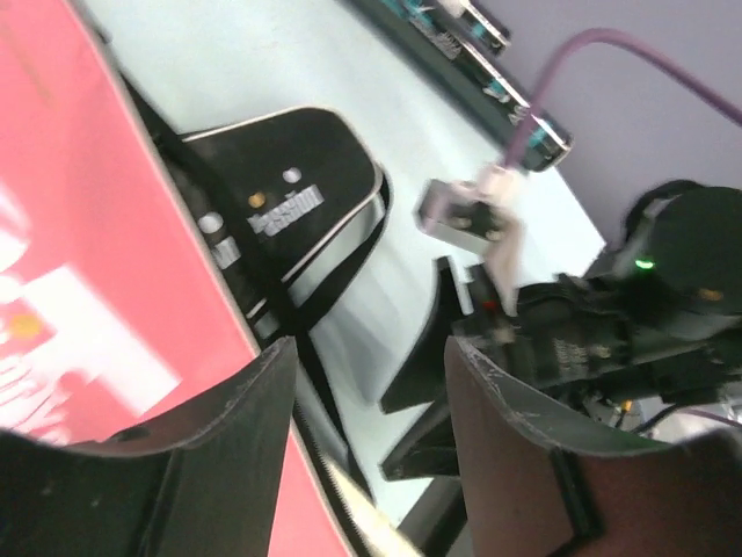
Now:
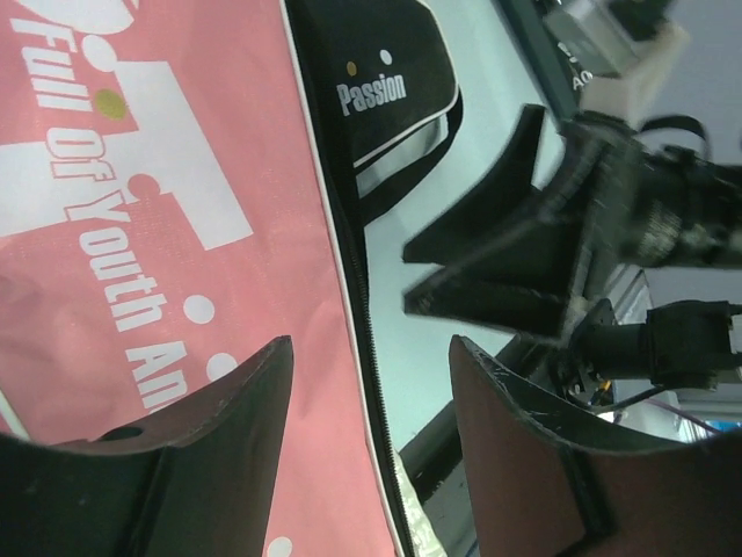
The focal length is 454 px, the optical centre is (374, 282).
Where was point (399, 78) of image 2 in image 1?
[308, 189]
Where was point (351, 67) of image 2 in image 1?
[254, 201]
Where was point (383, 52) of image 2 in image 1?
[286, 174]
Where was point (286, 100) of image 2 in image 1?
[188, 261]
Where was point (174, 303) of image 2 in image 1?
hidden
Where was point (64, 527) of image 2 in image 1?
on the gripper
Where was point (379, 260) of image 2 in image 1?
[330, 358]
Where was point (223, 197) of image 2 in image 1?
[143, 367]
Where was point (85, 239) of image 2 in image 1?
hidden
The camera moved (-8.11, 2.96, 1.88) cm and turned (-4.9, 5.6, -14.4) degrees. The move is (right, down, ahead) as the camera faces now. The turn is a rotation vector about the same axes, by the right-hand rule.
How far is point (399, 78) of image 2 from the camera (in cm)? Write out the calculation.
In image 1: (308, 189)
Lens distortion: small
Corrected for the turn = (308, 189) rotated by (4.9, -5.6, 14.4) degrees = (292, 126)
Disparity in x = 292 - 399 = -107 px
Pixels from centre = 292 - 374 = -82 px
Depth = (focal length × move right - pixels from centre × move ahead) / disparity = (454 × (-8.11) - (-82) × 1.88) / (-107) = (-3681.94 - (-154.16)) / (-107) = -3527.78 / (-107) = 33.0 cm
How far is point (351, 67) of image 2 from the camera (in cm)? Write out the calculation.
In image 1: (254, 201)
Lens distortion: small
Corrected for the turn = (254, 201) rotated by (4.9, -5.6, 14.4) degrees = (233, 123)
Disparity in x = 233 - 351 = -118 px
Pixels from centre = 233 - 374 = -141 px
Depth = (focal length × move right - pixels from centre × move ahead) / disparity = (454 × (-8.11) - (-141) × 1.88) / (-118) = (-3681.94 - (-265.08)) / (-118) = -3416.86 / (-118) = 29.0 cm
